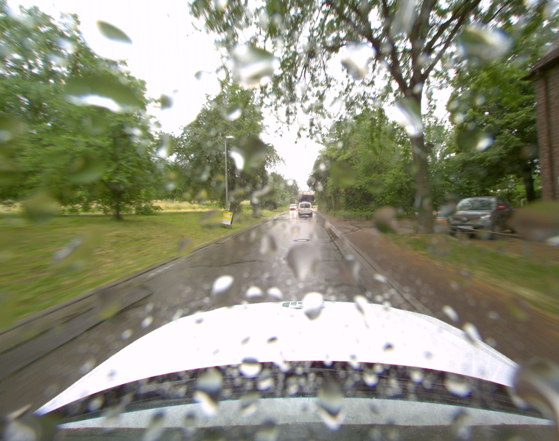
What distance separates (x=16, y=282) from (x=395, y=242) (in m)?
9.70

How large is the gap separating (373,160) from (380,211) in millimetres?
4547

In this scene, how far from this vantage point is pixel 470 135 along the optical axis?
1957 cm

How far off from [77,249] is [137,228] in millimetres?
4065

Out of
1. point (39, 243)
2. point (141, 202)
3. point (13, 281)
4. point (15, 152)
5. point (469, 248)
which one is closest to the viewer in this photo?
point (13, 281)

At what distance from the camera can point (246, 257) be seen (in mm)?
7712

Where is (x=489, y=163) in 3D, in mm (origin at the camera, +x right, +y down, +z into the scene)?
(15383, -4129, 17559)

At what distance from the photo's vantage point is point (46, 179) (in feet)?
38.2

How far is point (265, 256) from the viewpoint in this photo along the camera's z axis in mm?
7724

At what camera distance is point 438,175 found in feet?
65.3

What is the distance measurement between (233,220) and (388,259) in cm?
1716

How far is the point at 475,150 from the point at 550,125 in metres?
6.90

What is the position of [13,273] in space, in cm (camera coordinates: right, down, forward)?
(-528, 103, 574)

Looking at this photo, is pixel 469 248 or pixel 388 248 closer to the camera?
pixel 469 248

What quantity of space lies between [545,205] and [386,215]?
947 cm

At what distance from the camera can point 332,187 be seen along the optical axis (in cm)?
2519

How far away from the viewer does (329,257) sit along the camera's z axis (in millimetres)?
7342

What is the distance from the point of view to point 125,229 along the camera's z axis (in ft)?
35.7

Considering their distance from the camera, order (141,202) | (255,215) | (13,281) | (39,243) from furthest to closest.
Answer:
1. (255,215)
2. (141,202)
3. (39,243)
4. (13,281)

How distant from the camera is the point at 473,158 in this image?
19.2 meters

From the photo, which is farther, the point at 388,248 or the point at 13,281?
the point at 388,248

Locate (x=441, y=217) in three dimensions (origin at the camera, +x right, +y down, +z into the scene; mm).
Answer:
(4933, -90, 7541)

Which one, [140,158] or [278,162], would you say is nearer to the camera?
[140,158]
